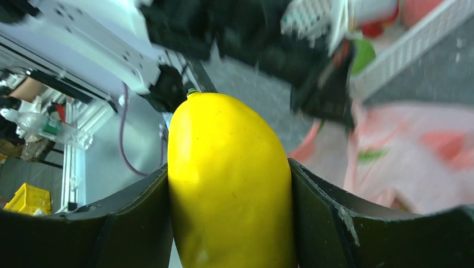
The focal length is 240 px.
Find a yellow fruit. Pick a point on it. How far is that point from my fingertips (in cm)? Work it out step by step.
Where the fingertips would meet: pixel (233, 162), depth ≈ 14.9 cm
Yellow fruit: pixel (229, 175), depth ≈ 10.1 cm
Forward = object depth − fingertip depth = 10.1 − 14.9 = -4.8 cm
Right of the fingertips ≈ -0.2 cm
Down from the fingertips ≈ 0.0 cm
Distance = √(forward² + right² + down²) = √((-4.8)² + (-0.2)² + 0.0²) = 4.8 cm
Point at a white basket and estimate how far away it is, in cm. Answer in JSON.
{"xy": [435, 29], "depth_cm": 32.8}
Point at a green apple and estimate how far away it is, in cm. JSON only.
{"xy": [364, 47], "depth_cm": 35.1}
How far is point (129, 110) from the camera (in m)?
0.76
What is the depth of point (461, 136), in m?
0.30
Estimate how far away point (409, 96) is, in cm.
35.2
